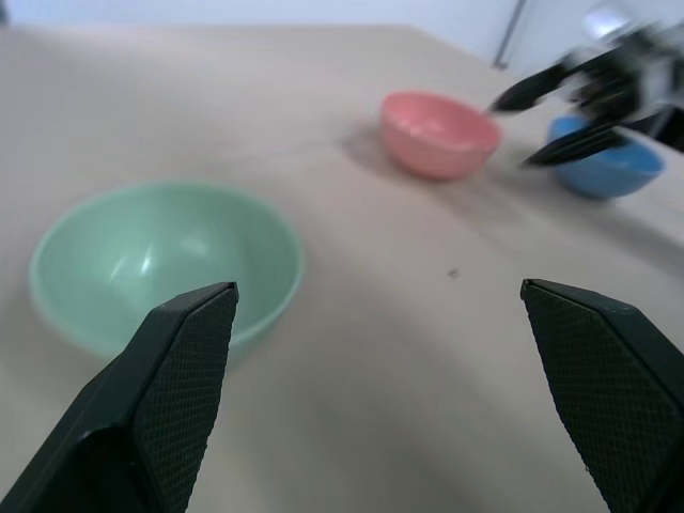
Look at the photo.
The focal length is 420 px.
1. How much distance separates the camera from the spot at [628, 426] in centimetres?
6.6
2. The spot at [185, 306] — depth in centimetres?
7.9
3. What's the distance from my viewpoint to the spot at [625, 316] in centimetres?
7.3
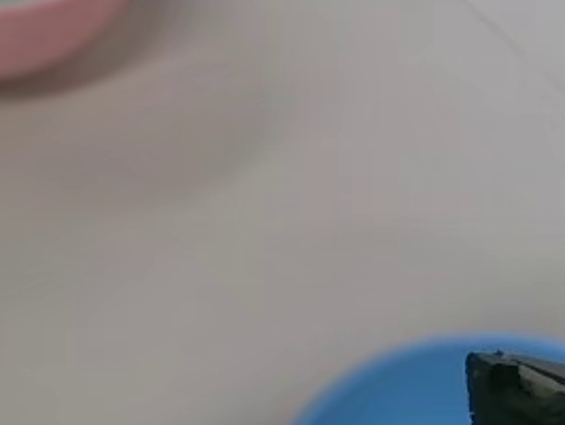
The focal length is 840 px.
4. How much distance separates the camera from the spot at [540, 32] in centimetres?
40.6
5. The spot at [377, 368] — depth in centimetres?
18.9
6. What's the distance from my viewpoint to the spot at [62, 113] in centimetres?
30.7
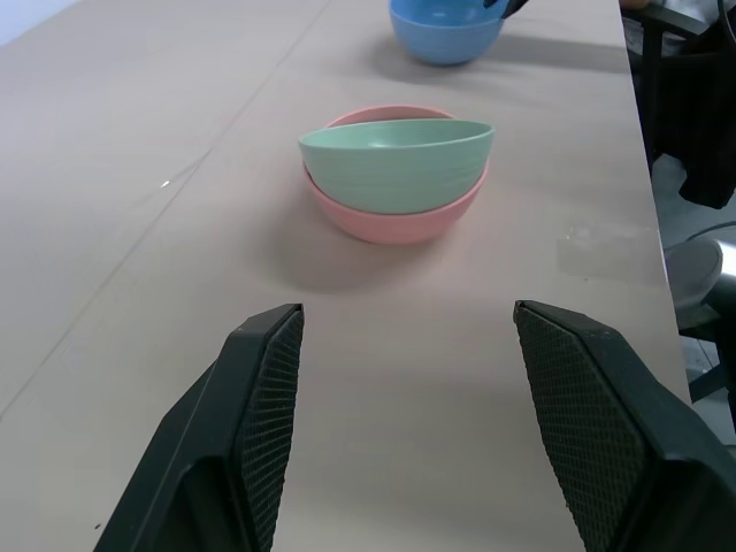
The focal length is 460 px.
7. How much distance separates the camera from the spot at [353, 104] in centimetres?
45.5
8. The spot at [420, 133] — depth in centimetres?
36.0
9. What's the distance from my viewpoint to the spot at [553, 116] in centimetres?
42.6
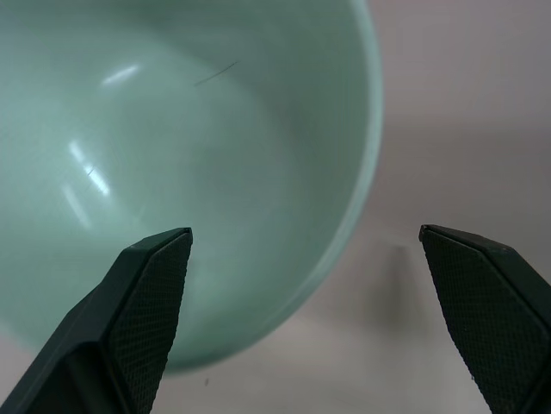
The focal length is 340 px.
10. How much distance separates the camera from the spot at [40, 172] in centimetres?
12.7
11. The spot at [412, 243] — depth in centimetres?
11.1
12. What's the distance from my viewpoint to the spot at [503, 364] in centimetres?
6.8
